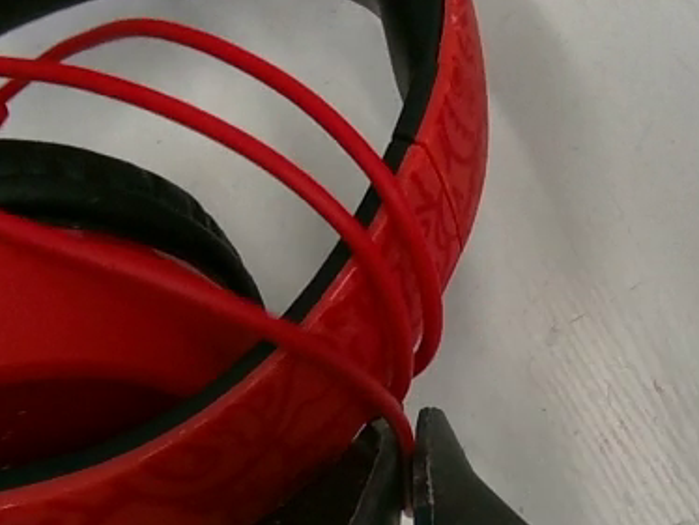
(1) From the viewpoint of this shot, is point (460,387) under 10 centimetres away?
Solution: No.
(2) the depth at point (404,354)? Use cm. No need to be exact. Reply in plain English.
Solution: Point (404,354) appears at a camera distance of 12 centimetres.
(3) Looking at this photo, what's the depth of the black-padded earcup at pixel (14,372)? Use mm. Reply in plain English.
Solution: The camera sees the black-padded earcup at pixel (14,372) at a depth of 99 millimetres.
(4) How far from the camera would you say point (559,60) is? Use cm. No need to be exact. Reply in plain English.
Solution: In this image, the depth of point (559,60) is roughly 23 centimetres.
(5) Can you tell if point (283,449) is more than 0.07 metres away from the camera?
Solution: Yes.
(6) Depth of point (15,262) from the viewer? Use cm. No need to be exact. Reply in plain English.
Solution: Point (15,262) sits 10 centimetres from the camera.
